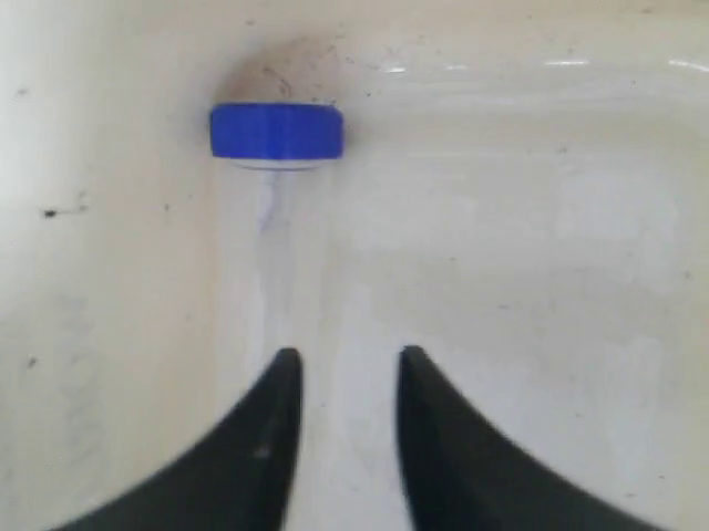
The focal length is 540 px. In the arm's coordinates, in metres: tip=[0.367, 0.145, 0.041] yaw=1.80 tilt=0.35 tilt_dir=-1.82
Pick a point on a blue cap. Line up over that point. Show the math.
Blue cap: pixel (264, 132)
Spot straight below the gripper: (385, 336)
Gap right in the image ≈ -0.025 m
Gap up in the image ≈ 0.054 m
Image right, in the arm's axes = (cos(yaw), sin(yaw)) = (cos(1.80), sin(1.80)) = (-0.227, 0.974)
Image up, in the arm's axes = (-sin(yaw), cos(yaw)) = (-0.974, -0.227)
Move = gap right * image right + gap up * image up = -0.025 * (-0.227, 0.974) + 0.054 * (-0.974, -0.227) = (-0.047, -0.037) m
Goal = tip + move = (0.367, 0.145) + (-0.047, -0.037) = (0.320, 0.108) m
Length of the move = sqrt((-0.047)^2 + (-0.037)^2) = 0.060 m
Lined up before the move (within 0.02 m)? 0.060 >= 0.02, so no
